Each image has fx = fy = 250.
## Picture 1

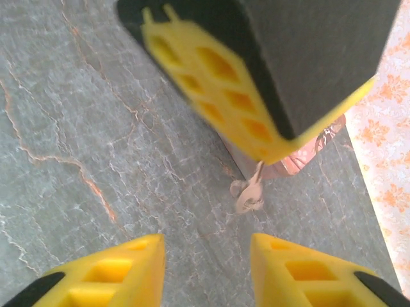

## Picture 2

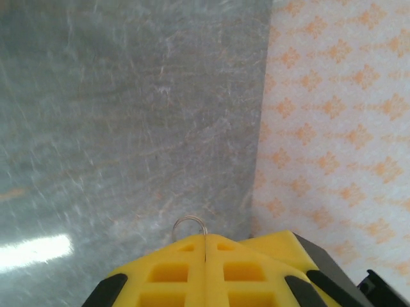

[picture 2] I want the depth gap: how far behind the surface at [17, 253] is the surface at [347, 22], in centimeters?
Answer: 37 cm.
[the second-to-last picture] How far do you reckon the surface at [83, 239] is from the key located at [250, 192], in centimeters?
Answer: 23 cm.
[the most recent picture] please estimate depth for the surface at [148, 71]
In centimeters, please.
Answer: 36 cm.
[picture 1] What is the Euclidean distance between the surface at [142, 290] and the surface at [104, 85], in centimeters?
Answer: 29 cm.
